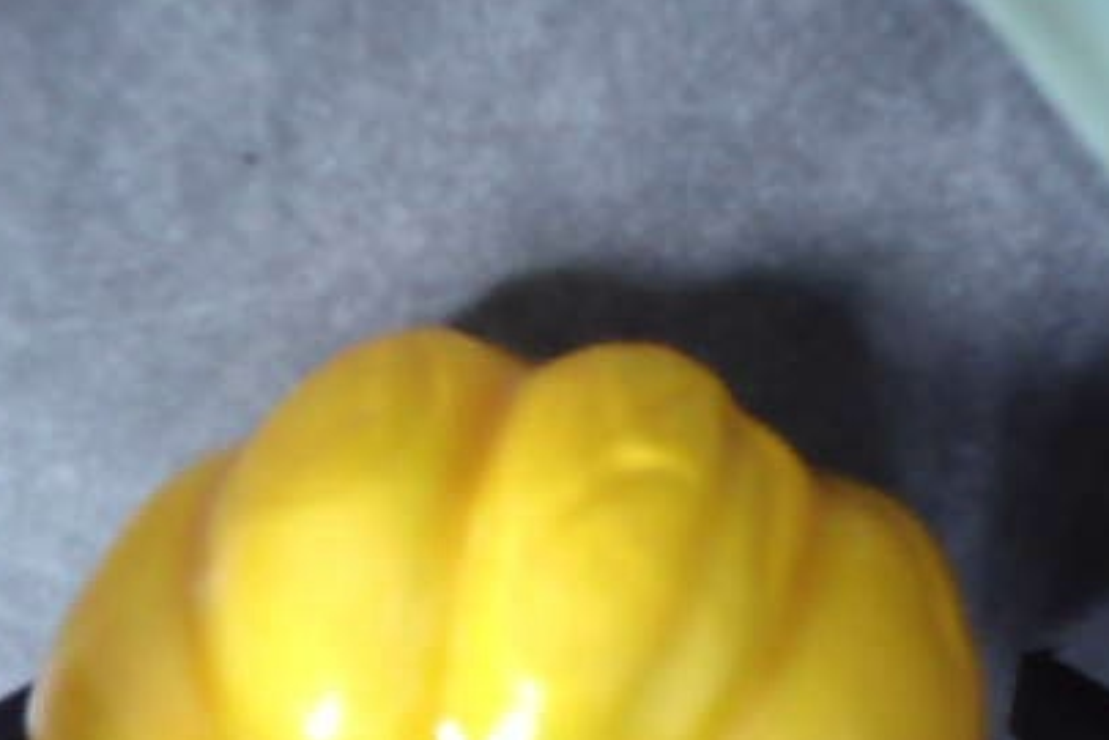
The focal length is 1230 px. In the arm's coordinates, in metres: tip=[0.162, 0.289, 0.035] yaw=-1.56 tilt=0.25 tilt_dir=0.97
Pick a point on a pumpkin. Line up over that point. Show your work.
Pumpkin: pixel (521, 683)
Where the gripper would land: (565, 698)
Gap right in the picture ~ 0.004 m
Gap up in the picture ~ 0.020 m
Picture right, in the arm's axes = (cos(yaw), sin(yaw)) = (cos(-1.56), sin(-1.56)) = (0.011, -1.000)
Picture up, in the arm's axes = (-sin(yaw), cos(yaw)) = (1.000, 0.011)
Move = gap right * picture right + gap up * picture up = 0.004 * (0.011, -1.000) + 0.020 * (1.000, 0.011) = (0.020, -0.004) m
Goal = tip + move = (0.162, 0.289) + (0.020, -0.004) = (0.182, 0.285) m
Distance to move = sqrt(0.020**2 + (-0.004)**2) = 0.02040 m
Lined up before the move (within 0.02 m)? 0.02040 >= 0.02, so no
